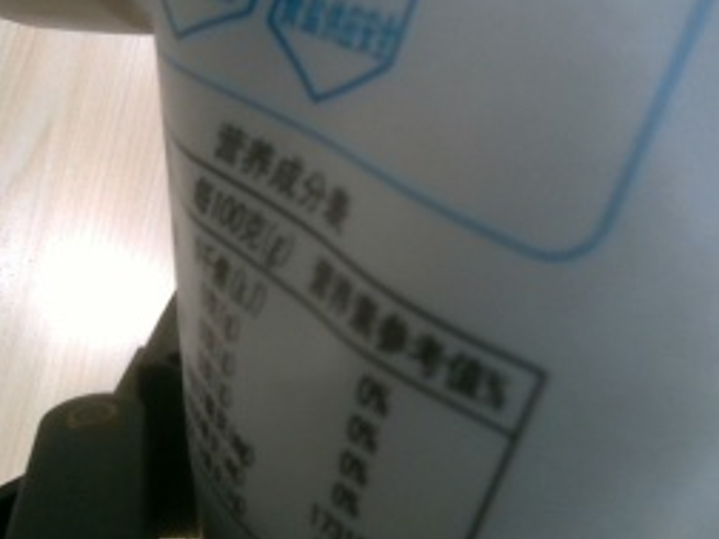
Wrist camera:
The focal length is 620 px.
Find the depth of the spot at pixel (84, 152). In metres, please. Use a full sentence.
The range from the camera to the spot at pixel (84, 152) is 0.252 m.
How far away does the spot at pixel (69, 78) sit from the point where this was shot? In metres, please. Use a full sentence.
The spot at pixel (69, 78) has a depth from the camera of 0.228 m.
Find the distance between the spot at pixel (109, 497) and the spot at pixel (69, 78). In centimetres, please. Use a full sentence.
The 3D distance between the spot at pixel (109, 497) and the spot at pixel (69, 78) comes to 20.6 cm.
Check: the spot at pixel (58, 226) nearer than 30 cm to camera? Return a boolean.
true
